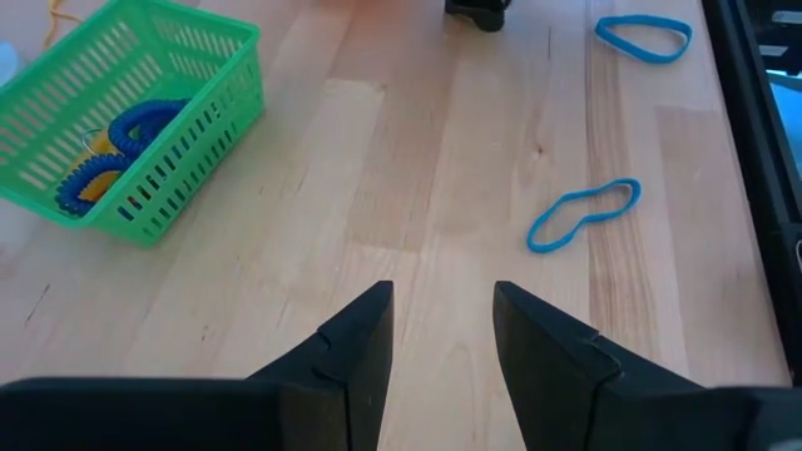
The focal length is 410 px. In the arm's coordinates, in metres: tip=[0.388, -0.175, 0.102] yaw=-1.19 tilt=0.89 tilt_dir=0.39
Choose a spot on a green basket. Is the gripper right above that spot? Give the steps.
Green basket: at (154, 49)
Spot straight below the gripper: (427, 378)
Gap right in the image ~ -0.191 m
Gap up in the image ~ 0.220 m
Image right, in the arm's axes = (cos(yaw), sin(yaw)) = (cos(-1.19), sin(-1.19)) = (0.372, -0.928)
Image up, in the arm's axes = (-sin(yaw), cos(yaw)) = (0.928, 0.372)
Move = gap right * image right + gap up * image up = -0.191 * (0.372, -0.928) + 0.220 * (0.928, 0.372) = (0.133, 0.259) m
Target = tip + move = (0.388, -0.175) + (0.133, 0.259) = (0.521, 0.084) m
Distance to move = sqrt(0.133**2 + 0.259**2) = 0.291 m
Lined up (within 0.02 m)? 0.291 >= 0.02, so no
